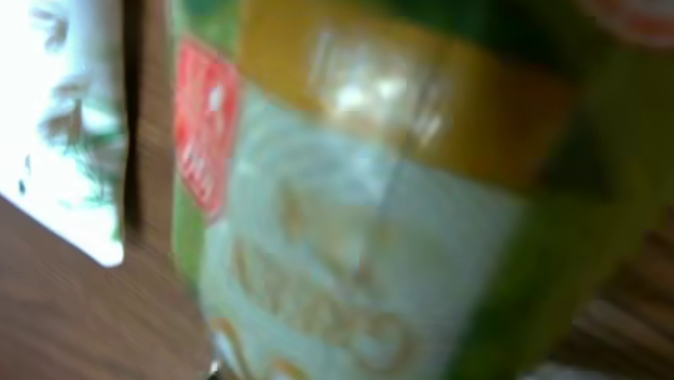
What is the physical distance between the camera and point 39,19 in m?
0.093

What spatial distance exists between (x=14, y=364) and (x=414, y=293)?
0.793 feet

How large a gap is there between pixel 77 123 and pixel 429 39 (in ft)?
0.306

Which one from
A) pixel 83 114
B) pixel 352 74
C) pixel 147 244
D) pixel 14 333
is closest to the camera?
pixel 352 74

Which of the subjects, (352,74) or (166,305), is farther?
(166,305)

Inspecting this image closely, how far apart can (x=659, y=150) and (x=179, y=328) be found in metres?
0.134

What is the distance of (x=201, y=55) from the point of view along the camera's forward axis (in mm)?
59

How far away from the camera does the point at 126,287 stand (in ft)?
0.504

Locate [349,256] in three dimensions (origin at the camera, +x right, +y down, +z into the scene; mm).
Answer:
(1, 7, 53)

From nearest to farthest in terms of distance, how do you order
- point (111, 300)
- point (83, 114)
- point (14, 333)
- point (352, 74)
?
1. point (352, 74)
2. point (83, 114)
3. point (111, 300)
4. point (14, 333)

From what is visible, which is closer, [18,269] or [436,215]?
[436,215]

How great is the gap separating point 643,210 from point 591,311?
0.077 ft

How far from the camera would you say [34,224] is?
167mm

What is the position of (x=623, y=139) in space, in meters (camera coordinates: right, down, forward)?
(0.034, -0.006, 0.055)

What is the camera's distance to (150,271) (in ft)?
0.473

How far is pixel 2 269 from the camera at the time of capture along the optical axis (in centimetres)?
19.4

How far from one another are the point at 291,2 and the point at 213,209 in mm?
28

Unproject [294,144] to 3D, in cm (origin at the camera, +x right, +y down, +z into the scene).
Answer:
(-0.5, -0.5, 5.2)

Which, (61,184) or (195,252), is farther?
(61,184)

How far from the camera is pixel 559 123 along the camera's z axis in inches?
1.91

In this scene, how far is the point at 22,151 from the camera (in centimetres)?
11.7

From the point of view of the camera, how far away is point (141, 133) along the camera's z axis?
0.403 ft
